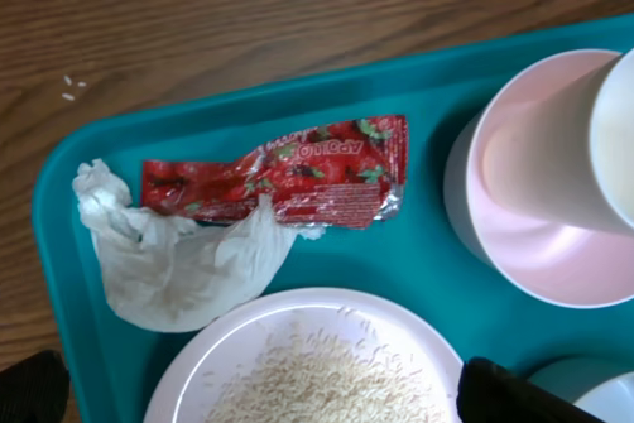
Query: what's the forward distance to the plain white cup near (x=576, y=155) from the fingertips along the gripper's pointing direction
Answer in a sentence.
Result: Projected onto the approach axis, the distance from the fingertips to the plain white cup near (x=576, y=155) comes to 7.5 centimeters.
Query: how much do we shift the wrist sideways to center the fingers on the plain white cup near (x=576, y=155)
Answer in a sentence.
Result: The arm's lateral step to align the jaws with the plain white cup near (x=576, y=155) is 11.5 centimeters to the right.
